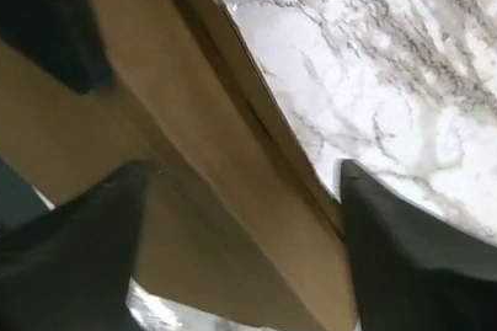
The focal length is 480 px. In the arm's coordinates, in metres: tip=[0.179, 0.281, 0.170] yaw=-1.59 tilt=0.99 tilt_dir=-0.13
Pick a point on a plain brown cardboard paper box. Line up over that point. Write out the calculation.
Plain brown cardboard paper box: at (241, 246)
Spot straight below the gripper: (240, 172)
Gap right in the picture ≈ 0.002 m
Gap up in the picture ≈ -0.025 m
Picture right, in the arm's axes = (cos(yaw), sin(yaw)) = (cos(-1.59), sin(-1.59)) = (-0.019, -1.000)
Picture up, in the arm's axes = (-sin(yaw), cos(yaw)) = (1.000, -0.019)
Move = gap right × picture right + gap up × picture up = 0.002 × (-0.019, -1.000) + (-0.025) × (1.000, -0.019) = (-0.025, -0.002) m
Target = tip + move = (0.179, 0.281) + (-0.025, -0.002) = (0.154, 0.279) m
Distance to move = √((-0.025)² + (-0.002)²) = 0.025 m
Lined up already (within 0.02 m)? 0.025 ≥ 0.02, so no
